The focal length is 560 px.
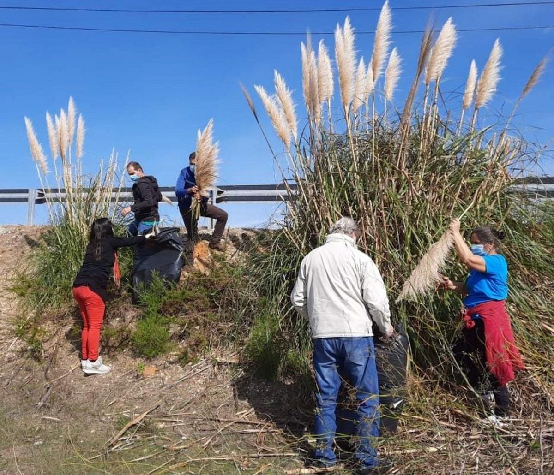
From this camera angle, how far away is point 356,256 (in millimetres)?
4402

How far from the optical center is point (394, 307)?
5090 mm

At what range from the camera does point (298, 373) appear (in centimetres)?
552

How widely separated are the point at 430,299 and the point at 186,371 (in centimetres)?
284

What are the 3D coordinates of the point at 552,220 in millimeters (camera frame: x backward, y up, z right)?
(-5859, 182, 2899)

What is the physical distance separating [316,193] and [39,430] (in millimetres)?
3548

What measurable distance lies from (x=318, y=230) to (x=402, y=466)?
8.03 ft

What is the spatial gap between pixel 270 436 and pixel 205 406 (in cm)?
90

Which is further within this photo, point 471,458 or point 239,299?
point 239,299

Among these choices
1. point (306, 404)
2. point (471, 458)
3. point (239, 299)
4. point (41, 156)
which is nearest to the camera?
point (471, 458)

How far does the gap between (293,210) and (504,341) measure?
257 cm

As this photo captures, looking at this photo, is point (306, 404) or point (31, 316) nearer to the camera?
point (306, 404)

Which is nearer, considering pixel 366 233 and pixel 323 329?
pixel 323 329

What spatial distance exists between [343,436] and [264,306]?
2073mm

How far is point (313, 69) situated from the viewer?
6.01m

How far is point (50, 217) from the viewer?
785cm

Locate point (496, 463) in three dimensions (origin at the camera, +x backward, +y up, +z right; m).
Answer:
(-3.93, -1.60, 1.55)

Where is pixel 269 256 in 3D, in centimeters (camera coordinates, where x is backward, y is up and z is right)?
(-612, -21, -8)

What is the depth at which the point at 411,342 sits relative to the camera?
16.7 ft

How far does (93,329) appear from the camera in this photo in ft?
21.1

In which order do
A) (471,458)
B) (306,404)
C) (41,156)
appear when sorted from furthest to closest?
(41,156) → (306,404) → (471,458)

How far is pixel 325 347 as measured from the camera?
14.2ft

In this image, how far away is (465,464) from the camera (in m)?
3.95
